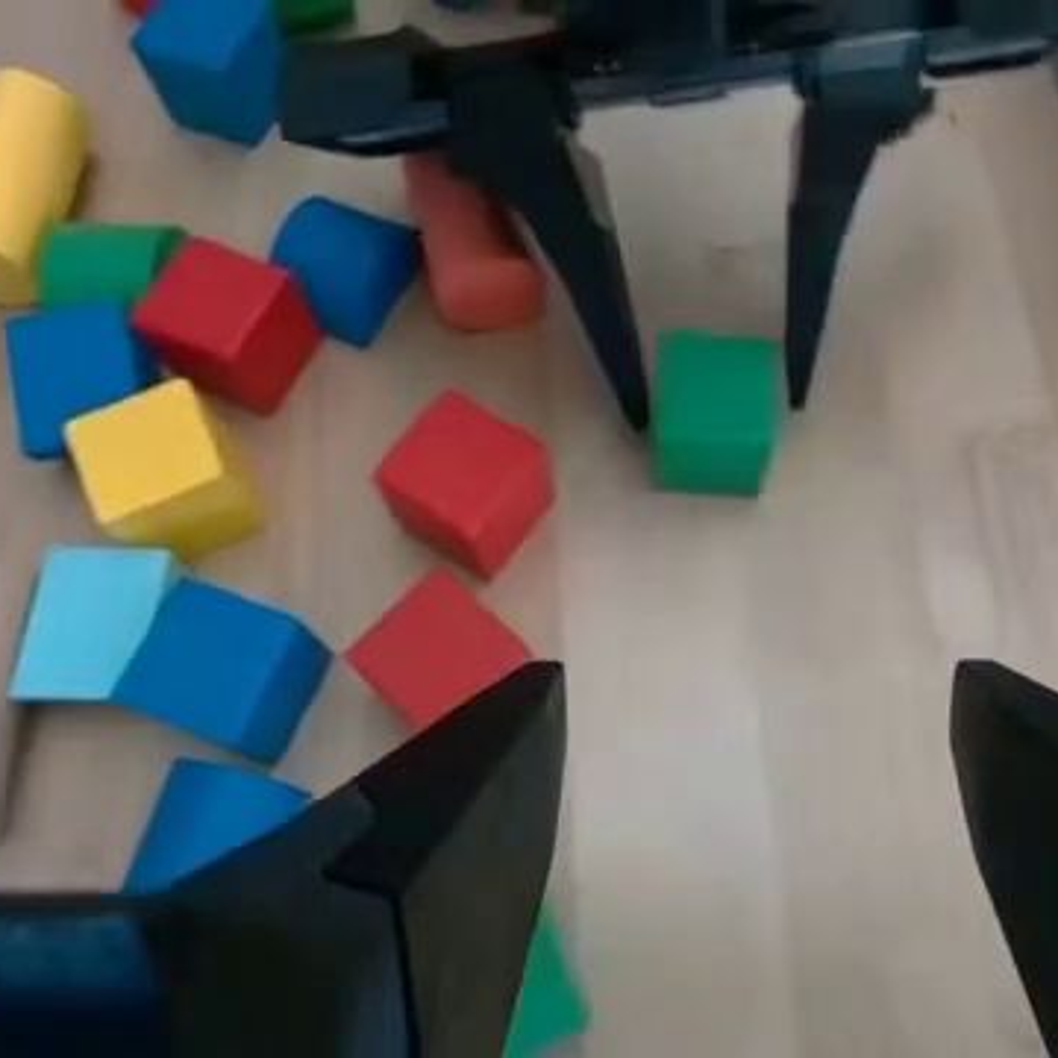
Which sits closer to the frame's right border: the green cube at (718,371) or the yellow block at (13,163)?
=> The green cube
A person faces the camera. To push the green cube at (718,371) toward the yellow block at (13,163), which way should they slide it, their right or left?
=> Right
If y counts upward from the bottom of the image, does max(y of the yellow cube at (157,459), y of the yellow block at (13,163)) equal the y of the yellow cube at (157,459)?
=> No
